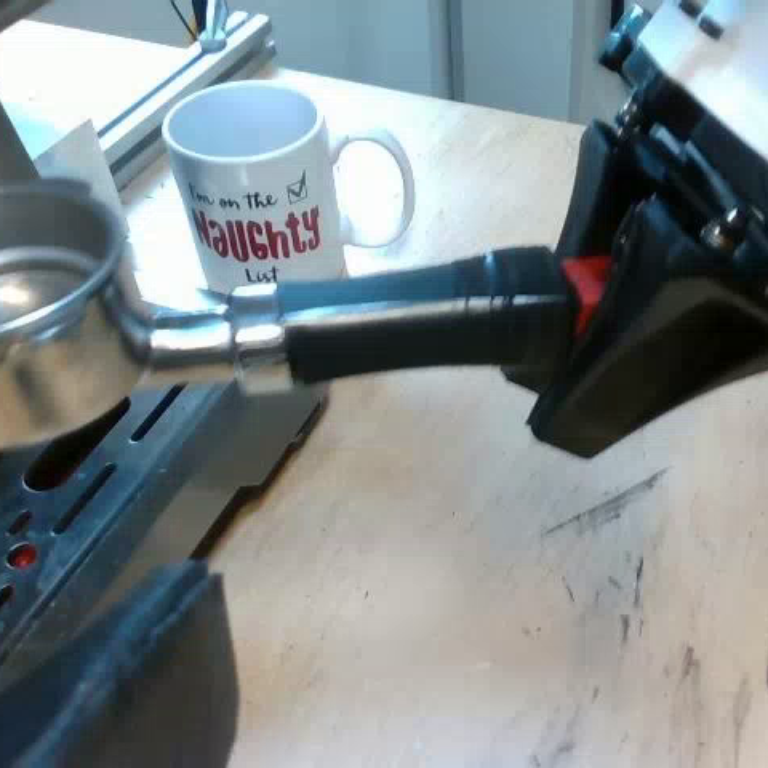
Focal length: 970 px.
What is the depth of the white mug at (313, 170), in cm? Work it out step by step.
True size ~ 11.5 cm
Edges: (186, 207), (400, 146)
Size in pixels = sqrt((400 - 186)**2 + (207 - 146)**2) = 223 px
Depth = focal length * true size / size in pixels = 970 * 11.5 / 223 = 50.0 cm
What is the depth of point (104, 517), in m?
0.367
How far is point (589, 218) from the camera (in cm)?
24.5
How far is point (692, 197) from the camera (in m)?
0.217
